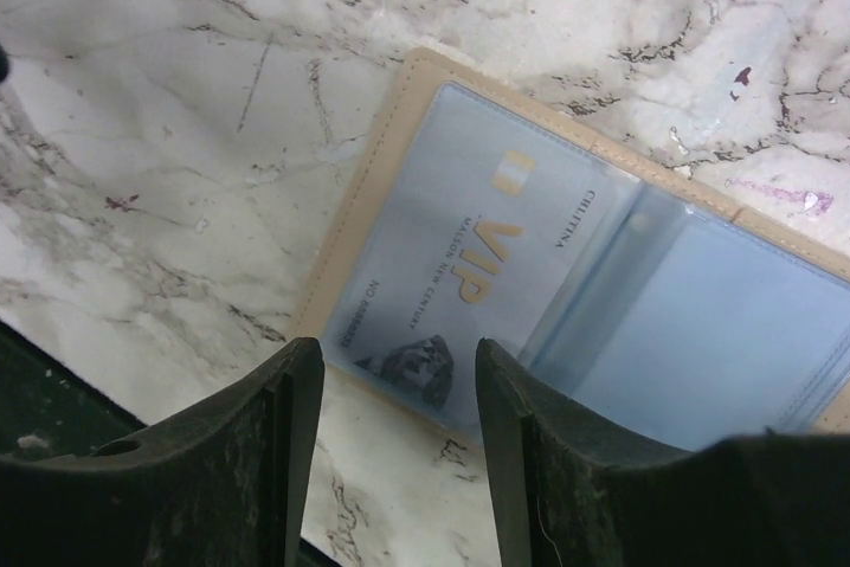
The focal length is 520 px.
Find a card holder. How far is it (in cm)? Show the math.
Pixel: (517, 236)
Edge pixels: (348, 195), (812, 427)
Apparent size = √((812 − 348)² + (427 − 195)²) = 519 px
True size ≈ 15.1 cm
Distance = focal length × true size / apparent size = 520 × 15.1 / 519 = 15.1 cm
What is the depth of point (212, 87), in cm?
16.6
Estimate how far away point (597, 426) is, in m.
0.082
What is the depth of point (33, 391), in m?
0.213
